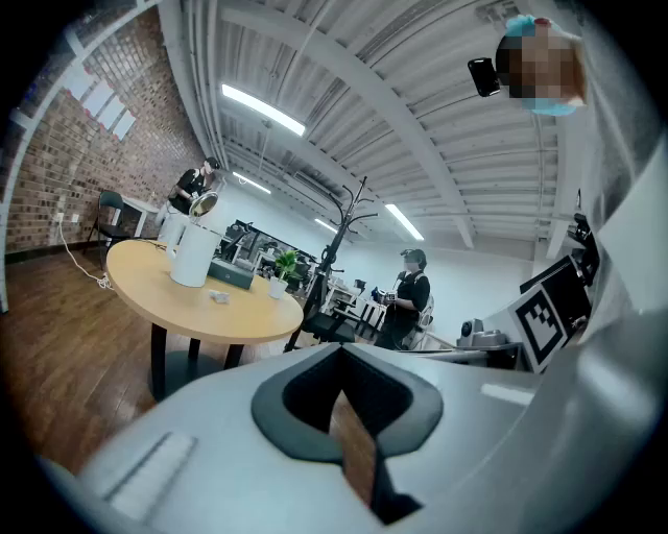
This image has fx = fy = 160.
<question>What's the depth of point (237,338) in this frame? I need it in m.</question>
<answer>0.370</answer>
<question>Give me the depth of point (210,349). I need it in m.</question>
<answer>0.996</answer>
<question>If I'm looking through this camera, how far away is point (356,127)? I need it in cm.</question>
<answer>180.3</answer>
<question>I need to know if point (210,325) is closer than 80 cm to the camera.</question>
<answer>yes</answer>
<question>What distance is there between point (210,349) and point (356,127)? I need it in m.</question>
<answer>3.071</answer>
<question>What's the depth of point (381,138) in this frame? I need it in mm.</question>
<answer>1823</answer>
